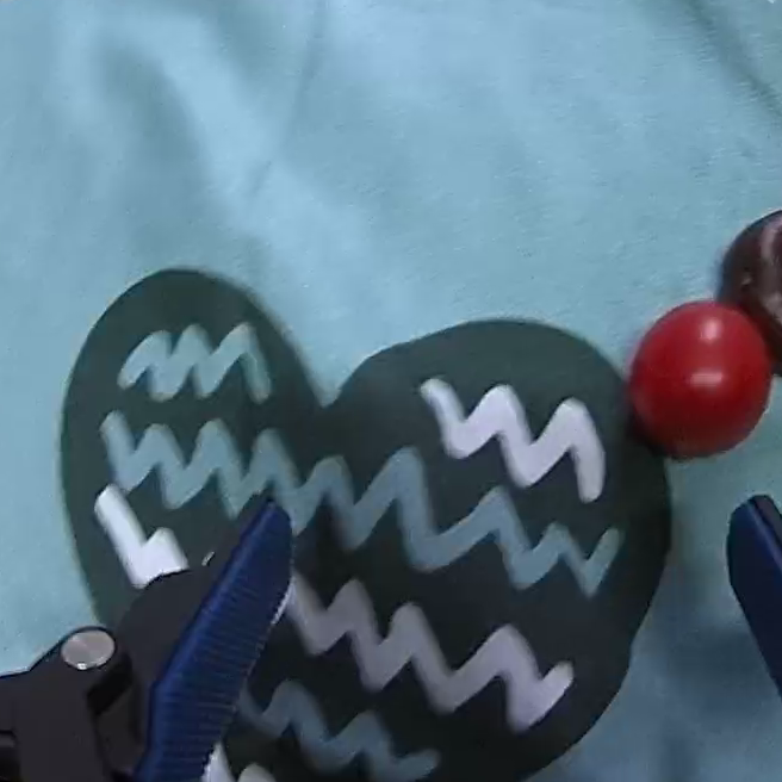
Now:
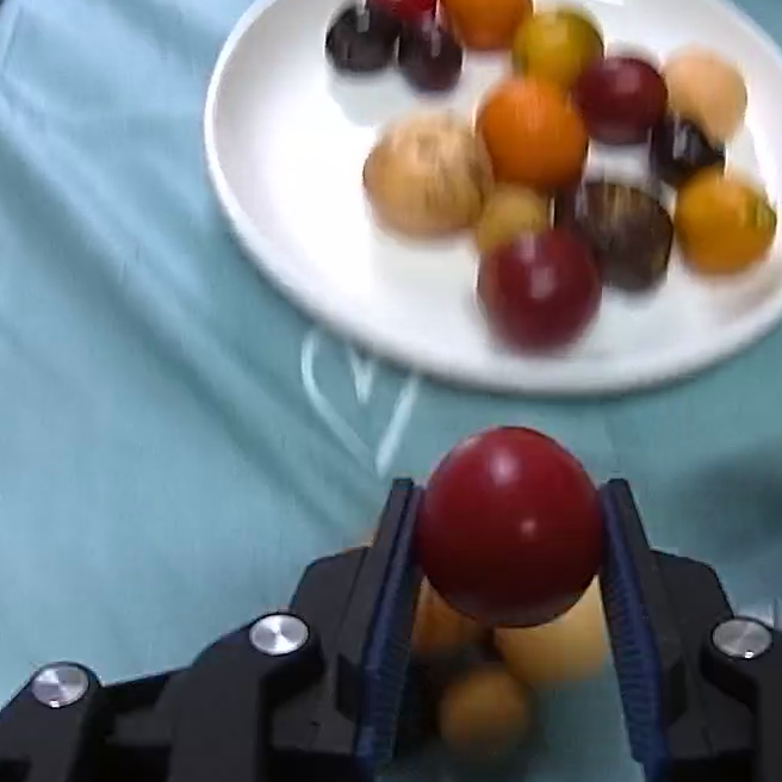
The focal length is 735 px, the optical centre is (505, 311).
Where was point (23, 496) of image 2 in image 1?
[413, 9]
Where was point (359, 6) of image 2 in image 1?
out of view
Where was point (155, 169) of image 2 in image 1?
out of view
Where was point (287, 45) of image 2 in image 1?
out of view
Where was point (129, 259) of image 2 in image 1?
out of view
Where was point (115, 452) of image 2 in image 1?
out of view
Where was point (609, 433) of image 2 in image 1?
out of view
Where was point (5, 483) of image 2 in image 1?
out of view
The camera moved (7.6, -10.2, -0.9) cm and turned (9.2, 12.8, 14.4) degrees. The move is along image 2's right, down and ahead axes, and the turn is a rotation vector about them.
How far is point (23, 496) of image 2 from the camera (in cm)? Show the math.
Same point in image 1: (413, 9)
Lens distortion: too large to triangulate
Estimated depth ≈ 20.1 cm
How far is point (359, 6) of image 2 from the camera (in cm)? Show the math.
Same point in image 1: out of view, so can't triangulate
Estimated depth ≈ 28.5 cm
